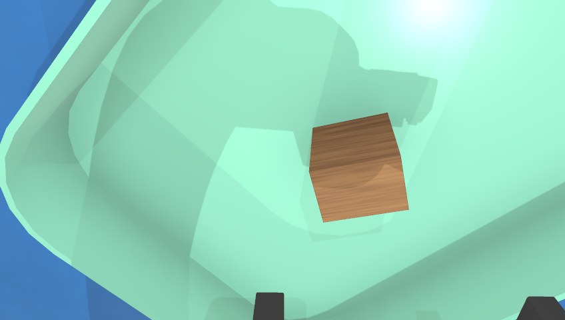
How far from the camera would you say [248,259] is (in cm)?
28.2

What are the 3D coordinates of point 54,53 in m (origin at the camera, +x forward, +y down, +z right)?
(0.222, -0.059, -0.127)

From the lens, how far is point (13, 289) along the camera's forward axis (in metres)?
0.33

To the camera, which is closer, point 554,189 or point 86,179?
point 554,189

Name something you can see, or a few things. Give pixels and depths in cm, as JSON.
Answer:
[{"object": "block", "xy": [357, 169], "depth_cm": 18.1}, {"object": "bin", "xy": [222, 148], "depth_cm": 23.9}]

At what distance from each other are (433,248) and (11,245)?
0.31 m

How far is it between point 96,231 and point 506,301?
237 millimetres

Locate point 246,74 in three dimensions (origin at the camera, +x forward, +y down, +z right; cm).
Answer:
(21.4, -4.6, -1.9)

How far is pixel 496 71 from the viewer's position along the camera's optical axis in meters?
0.20

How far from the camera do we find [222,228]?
270 mm

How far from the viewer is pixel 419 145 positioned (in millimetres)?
225

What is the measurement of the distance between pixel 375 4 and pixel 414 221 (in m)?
0.13

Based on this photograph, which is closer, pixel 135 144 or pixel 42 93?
pixel 42 93

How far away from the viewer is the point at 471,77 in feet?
0.67

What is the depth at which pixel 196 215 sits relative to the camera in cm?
26.7

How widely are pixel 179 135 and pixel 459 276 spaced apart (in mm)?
192

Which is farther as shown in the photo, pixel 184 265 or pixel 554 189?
pixel 184 265

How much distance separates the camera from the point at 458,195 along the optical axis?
0.782ft
